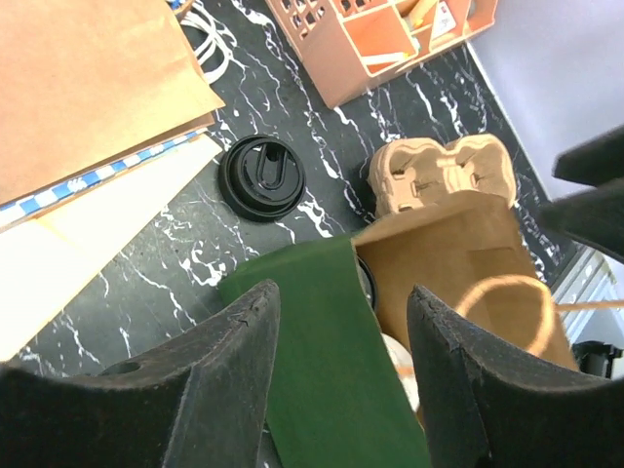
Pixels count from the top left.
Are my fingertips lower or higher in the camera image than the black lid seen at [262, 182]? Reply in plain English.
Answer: In the camera image, the fingertips appear lower than the black lid seen at [262, 182].
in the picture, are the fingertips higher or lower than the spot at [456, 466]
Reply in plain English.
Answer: In the picture, the fingertips appear higher than the spot at [456, 466].
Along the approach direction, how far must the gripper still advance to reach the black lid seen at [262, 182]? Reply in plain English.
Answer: Along where the gripper points, the separation between its tips and the black lid seen at [262, 182] is 22.6 cm.
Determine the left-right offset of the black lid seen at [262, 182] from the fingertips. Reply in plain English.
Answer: The lateral shift required before the jaws line up with the black lid seen at [262, 182] is 8.2 cm to the left.
